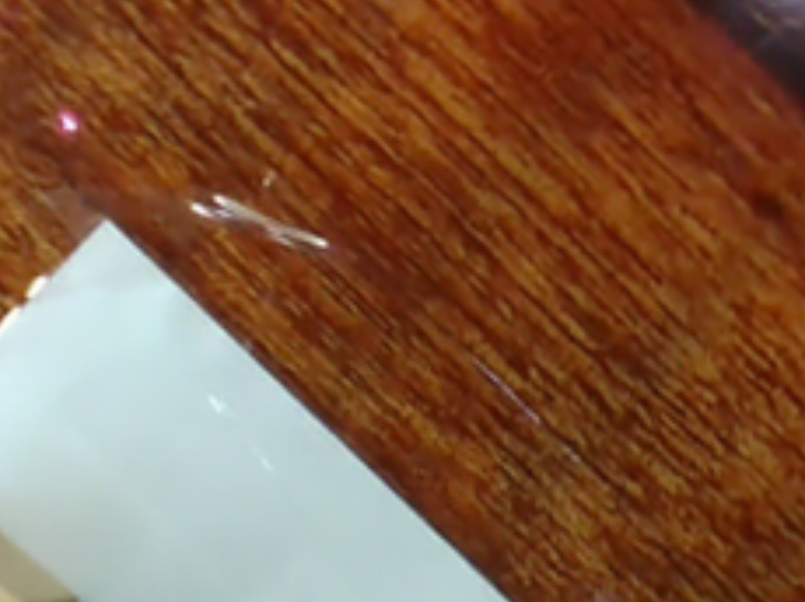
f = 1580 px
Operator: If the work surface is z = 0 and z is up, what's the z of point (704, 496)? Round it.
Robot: 0 cm
